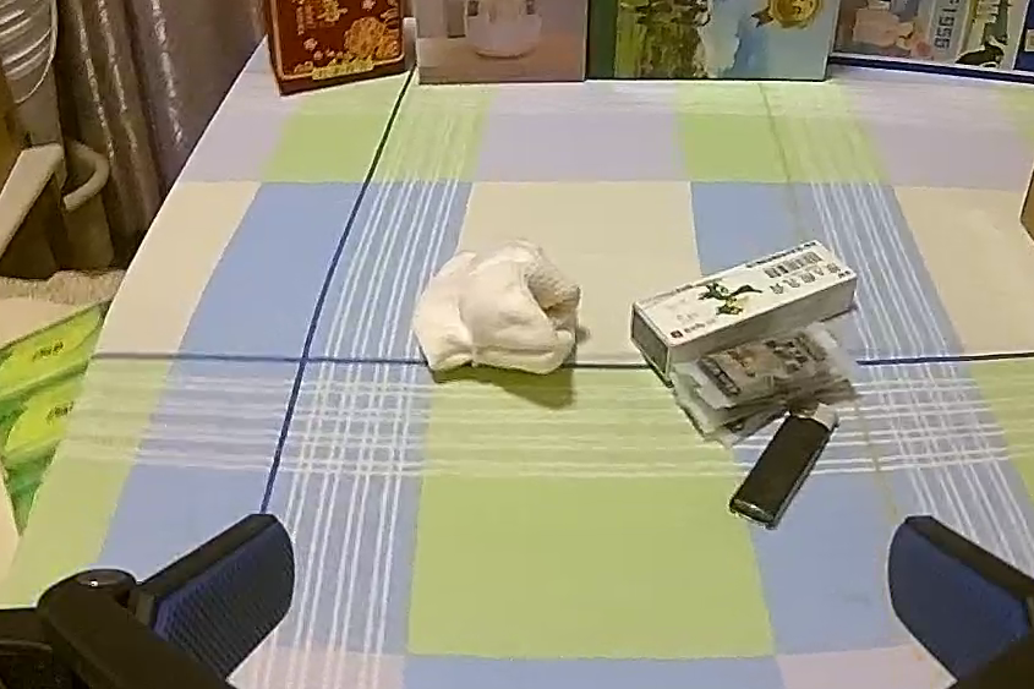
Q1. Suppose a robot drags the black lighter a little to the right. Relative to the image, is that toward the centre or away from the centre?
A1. away from the centre

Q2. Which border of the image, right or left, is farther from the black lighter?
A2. left

